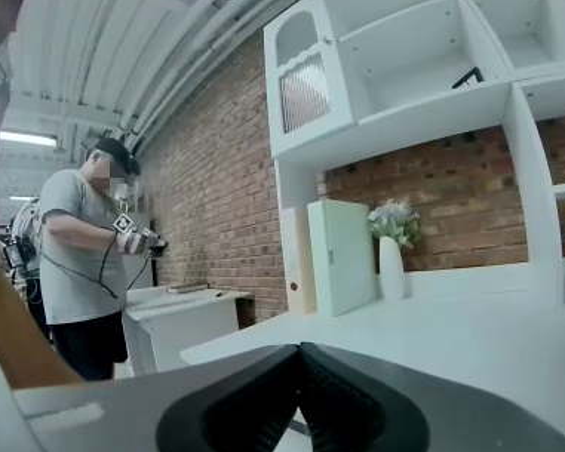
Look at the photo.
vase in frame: YES
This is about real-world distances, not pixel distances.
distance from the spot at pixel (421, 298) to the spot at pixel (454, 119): 53.7 cm
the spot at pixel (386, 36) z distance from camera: 54.9 cm
